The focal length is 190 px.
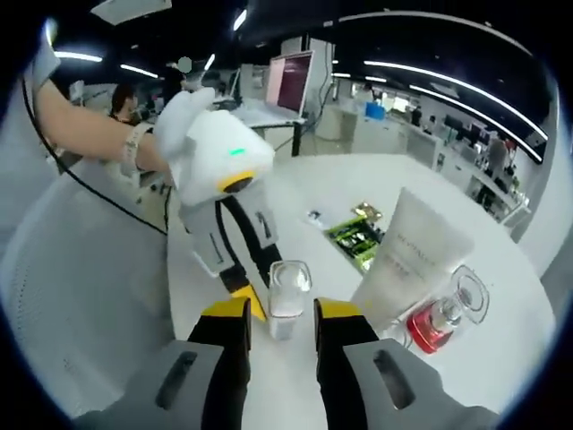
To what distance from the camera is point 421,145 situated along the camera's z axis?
149.7 cm

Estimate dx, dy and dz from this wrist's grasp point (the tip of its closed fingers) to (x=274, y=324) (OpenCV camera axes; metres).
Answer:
(-0.020, 0.039, 0.017)

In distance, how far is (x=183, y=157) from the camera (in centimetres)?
10.8

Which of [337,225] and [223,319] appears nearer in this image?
[223,319]

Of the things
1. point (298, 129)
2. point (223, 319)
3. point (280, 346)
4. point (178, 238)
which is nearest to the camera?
point (223, 319)

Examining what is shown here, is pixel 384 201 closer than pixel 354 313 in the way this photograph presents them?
No

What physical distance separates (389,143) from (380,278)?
102.46 inches

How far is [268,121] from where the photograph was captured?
1.755 feet

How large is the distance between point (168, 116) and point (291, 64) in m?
0.654

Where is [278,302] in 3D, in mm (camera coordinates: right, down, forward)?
(-4, 60, 122)

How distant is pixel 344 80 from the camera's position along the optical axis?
3.616 m

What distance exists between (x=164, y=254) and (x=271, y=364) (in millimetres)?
241

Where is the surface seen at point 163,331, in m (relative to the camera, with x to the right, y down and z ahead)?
(-0.152, 0.146, 0.170)

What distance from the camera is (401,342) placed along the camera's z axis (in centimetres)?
8.4

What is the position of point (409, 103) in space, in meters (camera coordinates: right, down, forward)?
(2.877, -2.576, 3.074)

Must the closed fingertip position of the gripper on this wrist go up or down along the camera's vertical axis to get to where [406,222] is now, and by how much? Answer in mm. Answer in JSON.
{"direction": "up", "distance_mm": 51}

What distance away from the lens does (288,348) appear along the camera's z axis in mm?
182

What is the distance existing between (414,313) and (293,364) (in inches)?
5.69

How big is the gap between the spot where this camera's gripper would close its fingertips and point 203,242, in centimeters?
9.0

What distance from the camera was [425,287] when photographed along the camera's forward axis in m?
0.091

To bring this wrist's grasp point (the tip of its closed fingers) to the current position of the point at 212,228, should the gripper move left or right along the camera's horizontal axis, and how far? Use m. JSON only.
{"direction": "left", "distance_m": 0.072}

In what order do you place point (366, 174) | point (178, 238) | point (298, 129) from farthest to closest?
point (298, 129)
point (366, 174)
point (178, 238)

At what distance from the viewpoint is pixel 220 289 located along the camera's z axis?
0.776 ft

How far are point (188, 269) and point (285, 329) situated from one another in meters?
0.181

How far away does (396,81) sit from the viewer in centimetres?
305.8

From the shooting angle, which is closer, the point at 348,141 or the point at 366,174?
the point at 366,174

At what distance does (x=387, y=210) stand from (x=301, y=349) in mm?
386
